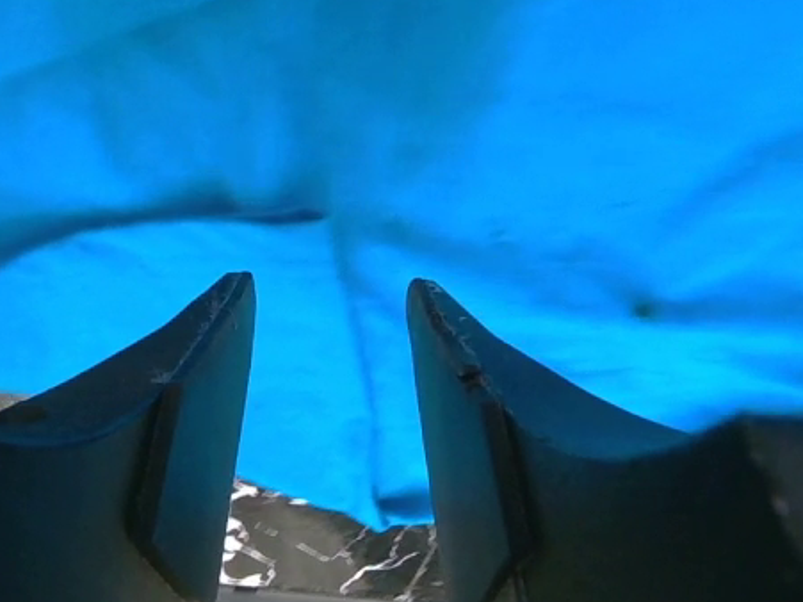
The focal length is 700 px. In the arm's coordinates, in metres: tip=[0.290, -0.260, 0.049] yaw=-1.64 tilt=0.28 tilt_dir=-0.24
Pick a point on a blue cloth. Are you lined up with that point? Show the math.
Blue cloth: pixel (547, 45)
Spot straight below the gripper: (325, 207)
Gap right in the image ≈ 0.049 m
Gap up in the image ≈ 0.043 m
Image right, in the arm's axes = (cos(yaw), sin(yaw)) = (cos(-1.64), sin(-1.64)) = (-0.069, -0.998)
Image up, in the arm's axes = (-sin(yaw), cos(yaw)) = (0.998, -0.069)
Move = gap right * image right + gap up * image up = 0.049 * (-0.069, -0.998) + 0.043 * (0.998, -0.069) = (0.040, -0.052) m
New position = tip + move = (0.290, -0.260) + (0.040, -0.052) = (0.330, -0.312) m
Distance to move = sqrt(0.040^2 + (-0.052)^2) = 0.066 m
Lined up (within 0.02 m)? 0.066 >= 0.02, so no
